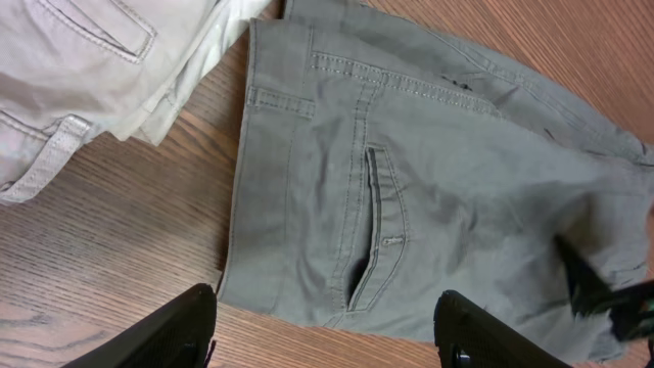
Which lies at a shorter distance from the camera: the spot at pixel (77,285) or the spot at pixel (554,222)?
The spot at pixel (77,285).
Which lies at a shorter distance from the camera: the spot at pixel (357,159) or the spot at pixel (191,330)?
The spot at pixel (191,330).
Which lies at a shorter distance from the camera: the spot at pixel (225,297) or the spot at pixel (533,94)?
The spot at pixel (225,297).
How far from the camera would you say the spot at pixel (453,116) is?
24.7 cm.
